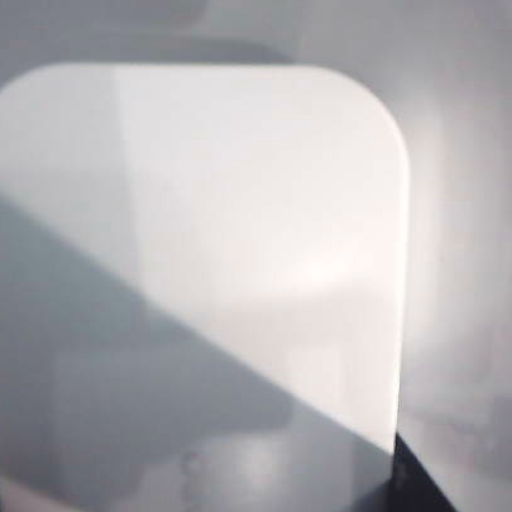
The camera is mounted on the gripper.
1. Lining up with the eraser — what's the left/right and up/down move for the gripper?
The offset is 0.002 metres to the left and 0.029 metres up.
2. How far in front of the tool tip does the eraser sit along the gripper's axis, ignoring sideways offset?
About 0.007 metres, forward only.
